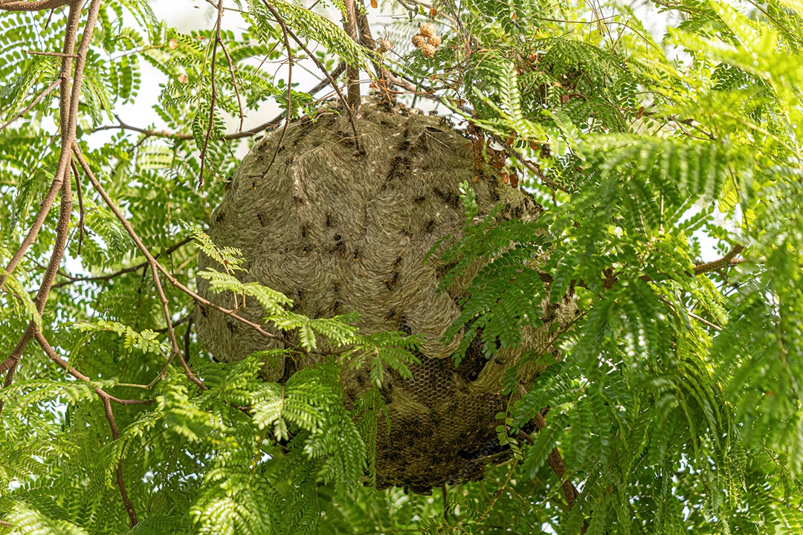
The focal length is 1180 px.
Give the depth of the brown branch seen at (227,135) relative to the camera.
approx. 1363mm

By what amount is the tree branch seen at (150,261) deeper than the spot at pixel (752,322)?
approx. 169mm

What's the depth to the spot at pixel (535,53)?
approx. 1218mm

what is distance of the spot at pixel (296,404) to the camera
approx. 1011mm

